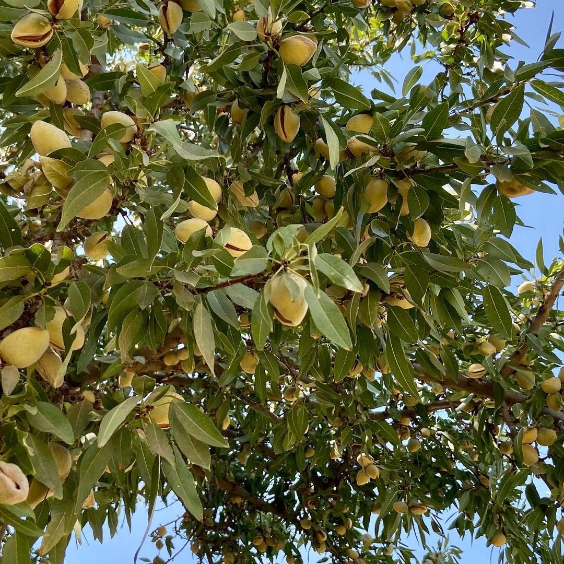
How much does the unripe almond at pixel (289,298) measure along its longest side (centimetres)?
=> 3.7 centimeters
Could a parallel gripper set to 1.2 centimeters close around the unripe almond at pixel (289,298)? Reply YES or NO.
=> NO
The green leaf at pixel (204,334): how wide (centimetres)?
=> 1.5 centimeters
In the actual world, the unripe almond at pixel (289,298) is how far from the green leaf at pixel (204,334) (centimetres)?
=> 11.2 centimeters
